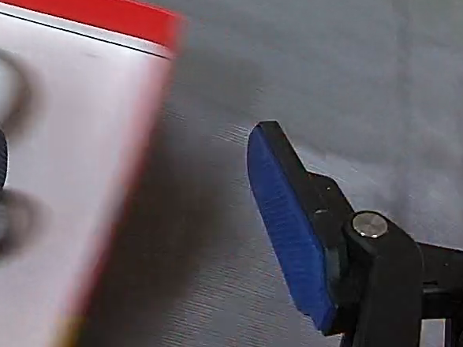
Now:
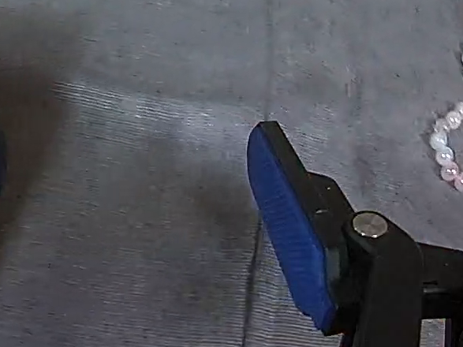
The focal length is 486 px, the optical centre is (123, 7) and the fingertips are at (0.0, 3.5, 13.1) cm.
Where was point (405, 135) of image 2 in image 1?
out of view
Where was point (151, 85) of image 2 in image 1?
[309, 140]
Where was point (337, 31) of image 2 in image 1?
[453, 113]
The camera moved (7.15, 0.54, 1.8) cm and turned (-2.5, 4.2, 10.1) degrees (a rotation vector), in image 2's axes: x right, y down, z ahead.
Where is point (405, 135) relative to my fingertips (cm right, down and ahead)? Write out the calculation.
Match in image 1: out of view, so can't triangulate
Estimated depth ≈ 17.5 cm
Right of the camera ≈ 11.9 cm
Down from the camera ≈ 5.4 cm
From the fingertips = (right, down, depth) - fingertips = (11.9, 5.4, 17.5) - (0.0, 3.5, 13.1) = (11.9, 1.9, 4.4) cm
Between the fingers? no
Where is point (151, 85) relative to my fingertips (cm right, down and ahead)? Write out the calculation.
Match in image 1: (309, 140)
Lens distortion: too large to triangulate
Estimated depth ≈ 19.9 cm
Right of the camera = (x - centre x) · depth / focal length = (151 - 123) · 19.9 / 486 = 1.1 cm
Down from the camera = (y - centre y) · depth / focal length = (85 - 7) · 19.9 / 486 = 3.2 cm
From the fingertips = (right, down, depth) - fingertips = (1.1, 3.2, 19.9) - (0.0, 3.5, 13.1) = (1.1, -0.3, 6.8) cm
Between the fingers? no
